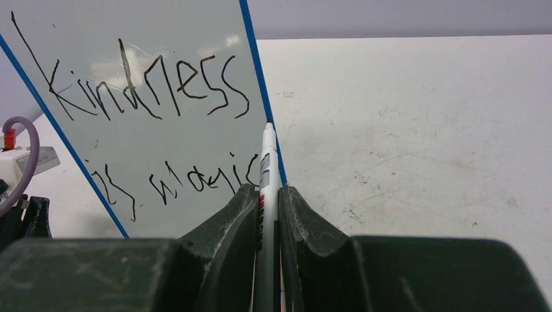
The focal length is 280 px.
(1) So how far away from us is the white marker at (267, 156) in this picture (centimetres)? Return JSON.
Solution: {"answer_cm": 16.0}
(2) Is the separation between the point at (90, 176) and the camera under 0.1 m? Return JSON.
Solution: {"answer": false}
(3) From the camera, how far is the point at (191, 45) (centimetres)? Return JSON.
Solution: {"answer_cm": 23.3}
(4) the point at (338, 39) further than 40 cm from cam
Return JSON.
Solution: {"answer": true}
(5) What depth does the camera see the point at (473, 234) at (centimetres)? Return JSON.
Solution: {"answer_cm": 31.1}
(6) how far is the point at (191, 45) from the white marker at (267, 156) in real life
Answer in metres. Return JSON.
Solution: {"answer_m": 0.134}
